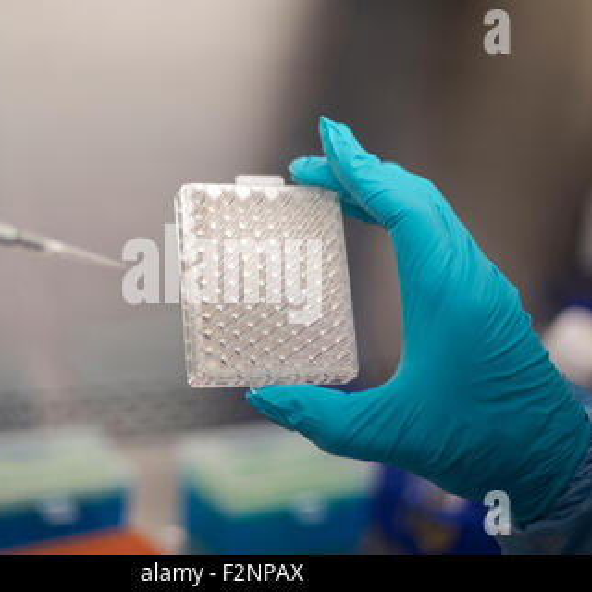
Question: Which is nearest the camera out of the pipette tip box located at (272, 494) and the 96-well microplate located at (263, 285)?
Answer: the 96-well microplate

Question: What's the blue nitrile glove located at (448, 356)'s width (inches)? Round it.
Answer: 4 in

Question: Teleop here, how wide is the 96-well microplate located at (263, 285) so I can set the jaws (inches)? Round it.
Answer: 3 in

